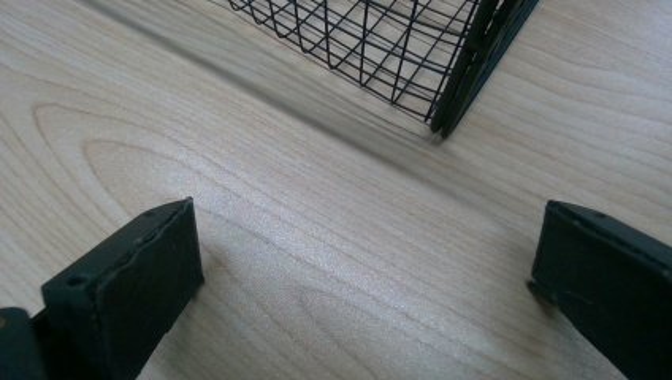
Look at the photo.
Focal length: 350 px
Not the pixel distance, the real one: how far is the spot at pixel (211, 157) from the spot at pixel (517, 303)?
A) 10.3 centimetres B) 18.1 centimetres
A
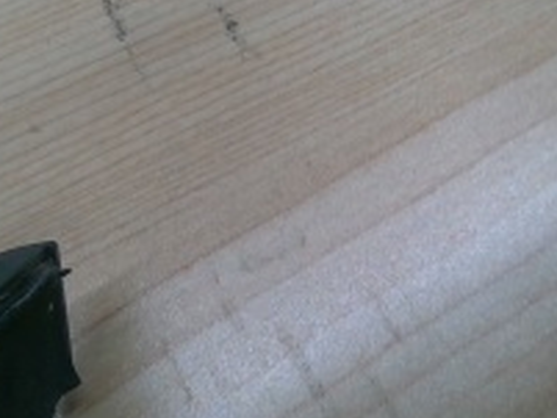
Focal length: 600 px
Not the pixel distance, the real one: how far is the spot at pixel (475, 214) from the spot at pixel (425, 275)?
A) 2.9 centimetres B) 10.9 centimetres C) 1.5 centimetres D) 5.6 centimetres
C
